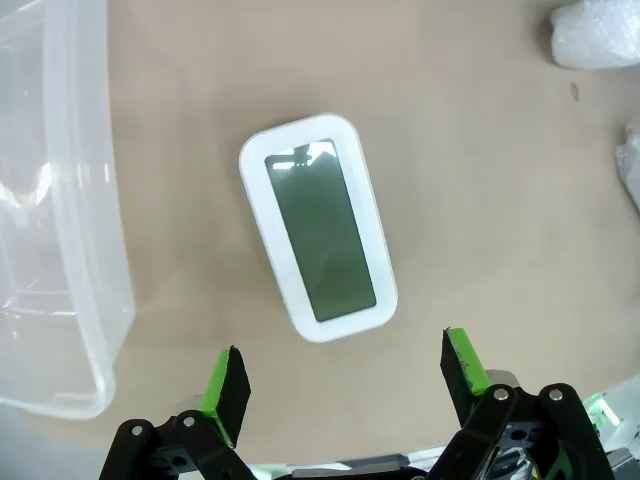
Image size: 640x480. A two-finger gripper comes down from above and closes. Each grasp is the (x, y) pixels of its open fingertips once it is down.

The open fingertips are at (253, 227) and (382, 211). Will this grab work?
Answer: Yes

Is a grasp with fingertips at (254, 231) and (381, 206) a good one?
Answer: Yes

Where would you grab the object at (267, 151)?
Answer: [[255, 244], [383, 206]]

